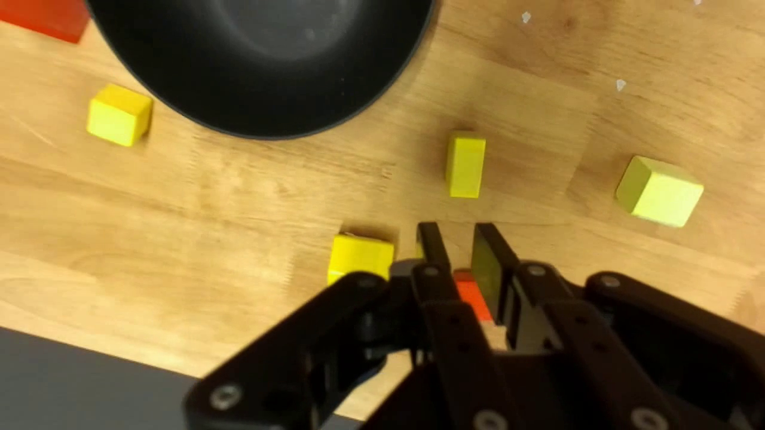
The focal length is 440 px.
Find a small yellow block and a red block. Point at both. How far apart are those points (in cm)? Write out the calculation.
Small yellow block: at (660, 192), depth ≈ 26.3 cm
Red block: at (57, 18), depth ≈ 25.8 cm
Offset in the image plane ≈ 37.2 cm
Depth offset = 26.3 − 25.8 = 0.5 cm
Straight-line distance = √(offset in the image plane² + depth offset²) = √(37.2² + 0.5²) = 37.2 cm
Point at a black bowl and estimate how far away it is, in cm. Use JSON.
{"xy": [269, 67], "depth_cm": 26.9}
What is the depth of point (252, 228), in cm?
31.6
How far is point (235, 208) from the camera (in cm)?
31.2
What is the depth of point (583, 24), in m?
0.260
